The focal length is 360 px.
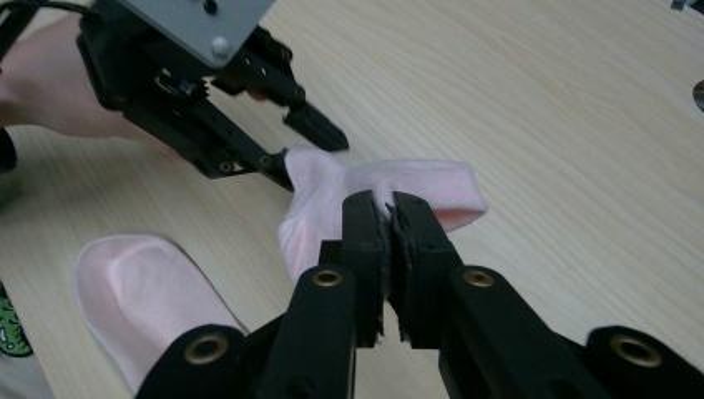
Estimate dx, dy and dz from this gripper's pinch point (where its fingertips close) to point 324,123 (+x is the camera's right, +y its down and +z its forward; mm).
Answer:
(-26, -55, 121)

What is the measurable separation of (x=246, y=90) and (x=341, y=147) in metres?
0.07

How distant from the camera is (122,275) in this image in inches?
9.51

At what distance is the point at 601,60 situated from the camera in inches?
12.54

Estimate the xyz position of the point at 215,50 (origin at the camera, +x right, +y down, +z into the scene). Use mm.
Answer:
(-54, -59, 143)

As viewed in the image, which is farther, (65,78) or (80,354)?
(80,354)

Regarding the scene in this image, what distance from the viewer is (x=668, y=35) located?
0.33m

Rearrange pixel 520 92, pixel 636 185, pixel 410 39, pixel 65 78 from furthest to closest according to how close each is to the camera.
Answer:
pixel 410 39 → pixel 520 92 → pixel 636 185 → pixel 65 78

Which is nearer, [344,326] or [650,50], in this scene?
[344,326]

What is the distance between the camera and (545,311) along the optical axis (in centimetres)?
23.4

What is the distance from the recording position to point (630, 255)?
9.81 inches

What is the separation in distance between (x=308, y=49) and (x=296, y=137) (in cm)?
9.4

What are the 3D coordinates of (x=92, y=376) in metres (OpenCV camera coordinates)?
(-0.158, 0.108, 0.219)

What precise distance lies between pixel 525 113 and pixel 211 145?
9.63 inches

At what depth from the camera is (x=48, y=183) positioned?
0.27m

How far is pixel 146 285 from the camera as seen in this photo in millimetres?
238

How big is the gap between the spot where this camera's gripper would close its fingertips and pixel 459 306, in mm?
50

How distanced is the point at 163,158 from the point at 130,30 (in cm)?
14.2

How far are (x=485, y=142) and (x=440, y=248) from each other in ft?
0.78

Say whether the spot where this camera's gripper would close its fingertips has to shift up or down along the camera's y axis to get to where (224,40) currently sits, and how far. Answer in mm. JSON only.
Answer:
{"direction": "up", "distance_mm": 70}

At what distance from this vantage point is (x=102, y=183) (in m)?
0.27

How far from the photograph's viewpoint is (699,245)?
25.2cm

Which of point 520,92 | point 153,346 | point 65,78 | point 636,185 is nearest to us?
point 65,78

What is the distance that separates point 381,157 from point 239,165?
11.6cm

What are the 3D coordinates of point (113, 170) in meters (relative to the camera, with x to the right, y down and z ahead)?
(-0.182, -0.022, 0.274)

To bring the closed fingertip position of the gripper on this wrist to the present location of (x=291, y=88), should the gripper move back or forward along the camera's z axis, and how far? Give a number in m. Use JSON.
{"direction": "forward", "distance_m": 0.101}

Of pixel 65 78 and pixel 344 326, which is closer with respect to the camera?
pixel 344 326
